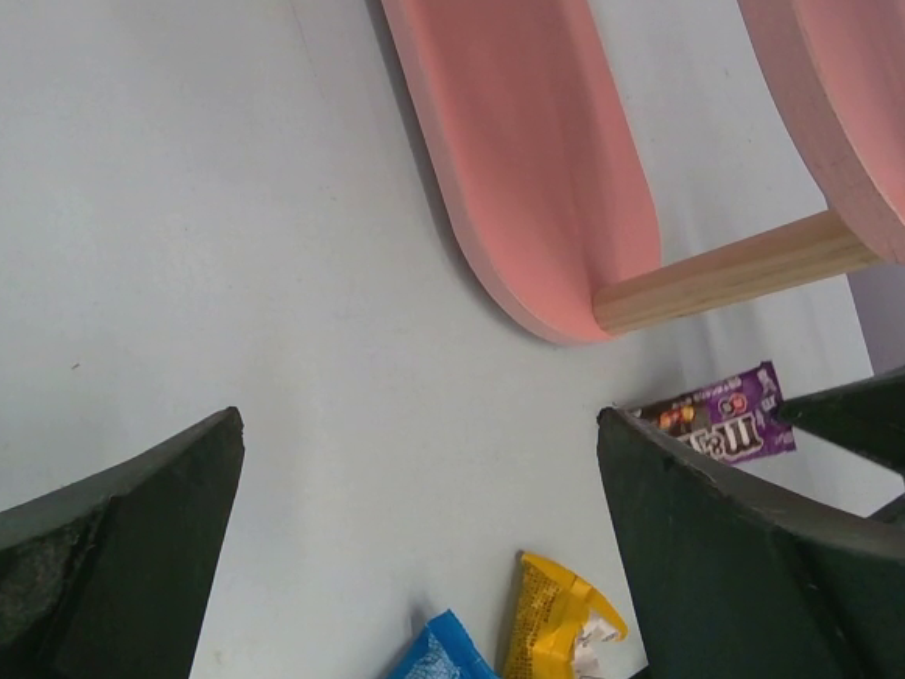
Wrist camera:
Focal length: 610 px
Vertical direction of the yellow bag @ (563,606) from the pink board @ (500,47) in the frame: down
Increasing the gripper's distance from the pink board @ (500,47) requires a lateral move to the left.
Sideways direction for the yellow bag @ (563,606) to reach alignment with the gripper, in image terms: left.
